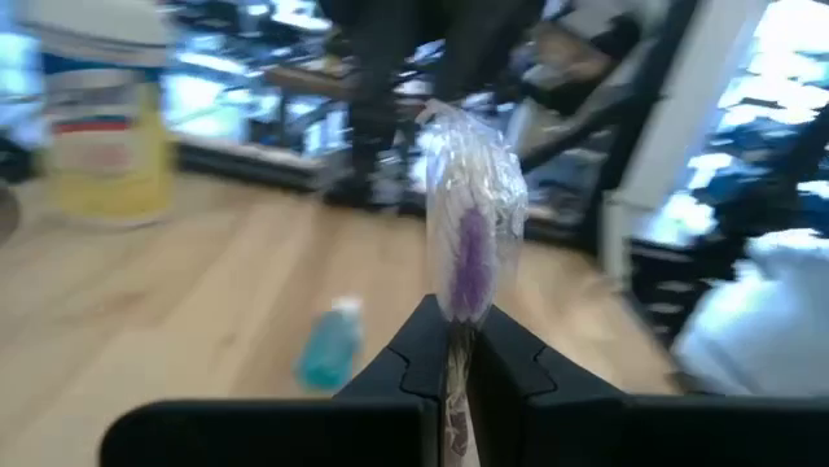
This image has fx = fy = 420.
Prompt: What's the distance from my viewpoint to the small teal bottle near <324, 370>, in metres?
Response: The camera is 0.295 metres from the small teal bottle near <324, 370>.

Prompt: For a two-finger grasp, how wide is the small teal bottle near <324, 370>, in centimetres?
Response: Close to 3.8 centimetres.

